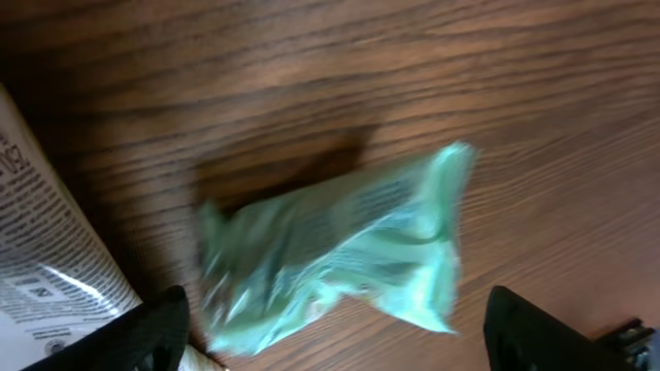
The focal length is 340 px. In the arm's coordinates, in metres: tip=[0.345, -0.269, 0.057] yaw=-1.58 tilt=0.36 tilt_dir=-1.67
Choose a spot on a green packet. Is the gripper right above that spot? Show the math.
Green packet: pixel (354, 237)
Where the gripper would land: (299, 243)
Gap right in the picture ~ 0.017 m
Gap up in the picture ~ 0.005 m
Picture right, in the arm's axes = (cos(yaw), sin(yaw)) = (cos(-1.58), sin(-1.58)) = (-0.009, -1.000)
Picture up, in the arm's axes = (-sin(yaw), cos(yaw)) = (1.000, -0.009)
Move = gap right * picture right + gap up * picture up = 0.017 * (-0.009, -1.000) + 0.005 * (1.000, -0.009) = (0.005, -0.017) m
Target = tip + move = (0.345, -0.269) + (0.005, -0.017) = (0.350, -0.286) m
Length of the move = sqrt(0.005**2 + (-0.017)**2) = 0.018 m
Lined up (within 0.02 m)? 0.018 < 0.02, so yes
